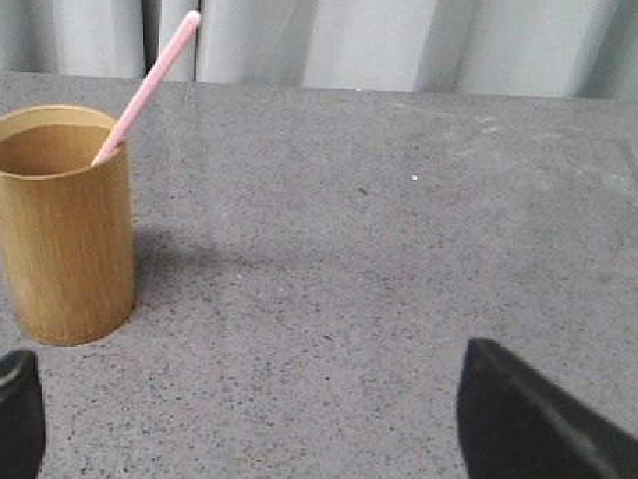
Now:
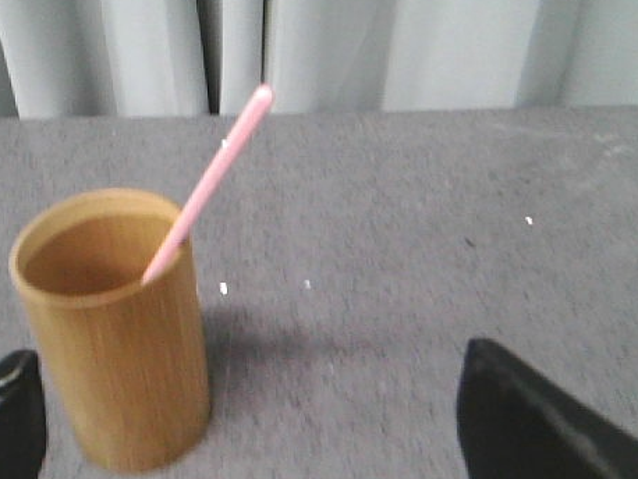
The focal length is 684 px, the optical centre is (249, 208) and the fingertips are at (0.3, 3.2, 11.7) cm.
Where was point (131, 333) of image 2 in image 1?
[74, 209]
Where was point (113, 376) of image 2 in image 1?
[55, 247]
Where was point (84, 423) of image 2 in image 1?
[26, 291]
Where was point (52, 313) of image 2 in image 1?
[7, 185]
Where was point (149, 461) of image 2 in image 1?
[80, 331]
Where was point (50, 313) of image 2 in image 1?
[6, 185]
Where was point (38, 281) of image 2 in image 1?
out of view
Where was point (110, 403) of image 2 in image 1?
[51, 271]
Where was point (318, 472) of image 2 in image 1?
[221, 347]
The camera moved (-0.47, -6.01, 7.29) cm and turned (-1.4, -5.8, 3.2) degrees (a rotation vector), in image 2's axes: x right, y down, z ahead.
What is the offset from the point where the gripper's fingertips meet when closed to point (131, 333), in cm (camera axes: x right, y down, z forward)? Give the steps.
Match in image 1: (74, 209)
Lens distortion: small
Corrected for the turn = (74, 209) rotated by (1.4, 5.8, -3.2) degrees = (146, 200)
Shift in y = 200 - 333 = -133 px
Pixels from centre = 200 - 208 = -8 px
Depth = (focal length × move down - pixels from centre × move ahead) / shift = (684 × (-6.01) - (-8) × 7.29) / (-133) = (-4110.84 - (-58.32)) / (-133) = -4052.52 / (-133) = 30.5 cm
Right of the camera = (x - centre x) × depth / focal length = (131 - 249) × 30.5 / 684 = -5.3 cm
Down from the camera = (y - centre y) × depth / focal length = (333 - 208) × 30.5 / 684 = 5.6 cm
Offset = (right, down, depth) - fingertips = (-5.3, 5.6, 30.5) - (0.3, 3.2, 11.7) = (-5.6, 2.4, 18.8) cm
Between the fingers? no
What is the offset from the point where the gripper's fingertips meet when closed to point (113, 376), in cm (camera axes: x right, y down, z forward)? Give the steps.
Match in image 1: (55, 247)
Lens distortion: small
Corrected for the turn = (55, 247) rotated by (1.4, 5.8, -3.2) degrees = (130, 238)
Shift in y = 238 - 376 = -138 px
Pixels from centre = 238 - 208 = 30 px
Depth = (focal length × move down - pixels from centre × move ahead) / shift = (684 × (-6.01) - 30 × 7.29) / (-138) = (-4110.84 - 218.7) / (-138) = -4329.54 / (-138) = 31.4 cm
Right of the camera = (x - centre x) × depth / focal length = (113 - 249) × 31.4 / 684 = -6.2 cm
Down from the camera = (y - centre y) × depth / focal length = (376 - 208) × 31.4 / 684 = 7.7 cm
Offset = (right, down, depth) - fingertips = (-6.2, 7.7, 31.4) - (0.3, 3.2, 11.7) = (-6.5, 4.5, 19.7) cm
Between the fingers? no
